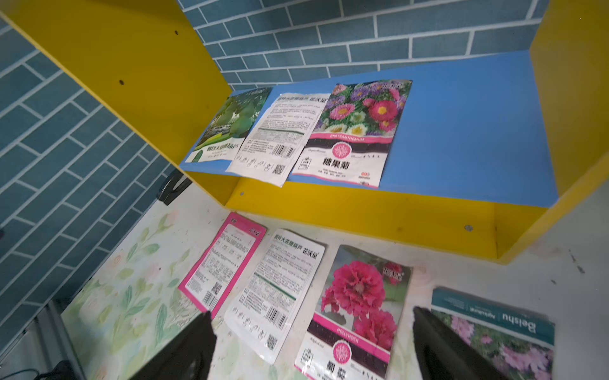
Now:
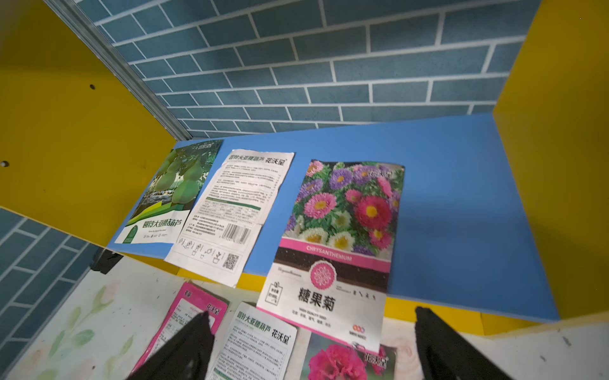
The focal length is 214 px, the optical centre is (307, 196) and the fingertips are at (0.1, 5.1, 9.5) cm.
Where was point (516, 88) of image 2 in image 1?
[549, 21]
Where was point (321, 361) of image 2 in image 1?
[344, 272]
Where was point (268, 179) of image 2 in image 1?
[311, 113]
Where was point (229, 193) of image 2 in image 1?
[278, 124]
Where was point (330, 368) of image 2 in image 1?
[351, 277]
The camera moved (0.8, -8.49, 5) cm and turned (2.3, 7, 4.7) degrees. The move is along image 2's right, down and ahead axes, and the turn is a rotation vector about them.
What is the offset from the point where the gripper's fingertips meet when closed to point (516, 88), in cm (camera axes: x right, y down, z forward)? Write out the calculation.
Match in image 1: (549, 21)
Lens distortion: small, but non-square pixels can throw off triangulation
Depth by eye ~ 20.0 cm
Right of the camera ~ 19.5 cm
Down from the camera ~ -9.5 cm
From the fingertips = (right, down, depth) - fingertips = (19.5, -9.5, 20.0) - (0.1, 5.1, 9.5) = (19.4, -14.6, 10.5) cm
Between the fingers? no
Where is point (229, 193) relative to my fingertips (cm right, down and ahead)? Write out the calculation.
Match in image 1: (278, 124)
Lens distortion: small, but non-square pixels can throw off triangulation
Depth by eye ~ 29.1 cm
Right of the camera = (x - centre x) * depth / focal length = (229 - 307) * 29.1 / 214 = -10.6 cm
Down from the camera = (y - centre y) * depth / focal length = (193 - 196) * 29.1 / 214 = -0.4 cm
From the fingertips = (right, down, depth) - fingertips = (-10.6, -0.4, 29.1) - (0.1, 5.1, 9.5) = (-10.7, -5.5, 19.6) cm
Between the fingers? no
